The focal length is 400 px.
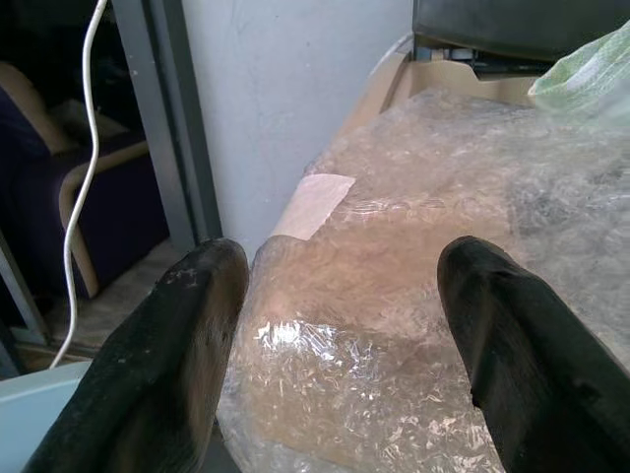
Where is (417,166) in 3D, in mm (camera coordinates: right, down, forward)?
(44, -31, 174)

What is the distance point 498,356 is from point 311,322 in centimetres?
6.5

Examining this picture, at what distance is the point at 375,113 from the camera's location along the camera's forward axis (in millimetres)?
259

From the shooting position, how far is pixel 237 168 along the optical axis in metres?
0.71

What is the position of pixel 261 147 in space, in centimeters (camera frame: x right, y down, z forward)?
(-9.6, -15.2, 68.1)

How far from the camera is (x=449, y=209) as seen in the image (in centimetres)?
14.4

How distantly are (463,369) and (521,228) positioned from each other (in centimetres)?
5.1

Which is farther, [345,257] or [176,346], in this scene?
[345,257]

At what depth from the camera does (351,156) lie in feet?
0.63

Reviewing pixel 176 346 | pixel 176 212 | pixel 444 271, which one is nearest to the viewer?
pixel 176 346

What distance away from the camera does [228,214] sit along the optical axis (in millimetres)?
759

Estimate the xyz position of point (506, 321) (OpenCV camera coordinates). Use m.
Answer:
(0.033, 0.015, 0.069)

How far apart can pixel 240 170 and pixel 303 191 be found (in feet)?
1.82

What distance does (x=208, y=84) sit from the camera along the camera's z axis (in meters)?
0.64

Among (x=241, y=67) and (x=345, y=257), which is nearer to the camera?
(x=345, y=257)

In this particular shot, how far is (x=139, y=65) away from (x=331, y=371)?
1.975ft

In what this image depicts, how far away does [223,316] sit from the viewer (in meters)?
0.09

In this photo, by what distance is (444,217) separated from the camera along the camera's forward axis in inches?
5.60

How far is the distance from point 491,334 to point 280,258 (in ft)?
0.30

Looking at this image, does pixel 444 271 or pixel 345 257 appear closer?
pixel 444 271

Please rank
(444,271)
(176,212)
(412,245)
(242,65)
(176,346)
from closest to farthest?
1. (176,346)
2. (444,271)
3. (412,245)
4. (242,65)
5. (176,212)

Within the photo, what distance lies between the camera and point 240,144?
2.251 ft

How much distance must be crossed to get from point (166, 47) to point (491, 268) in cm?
62.1
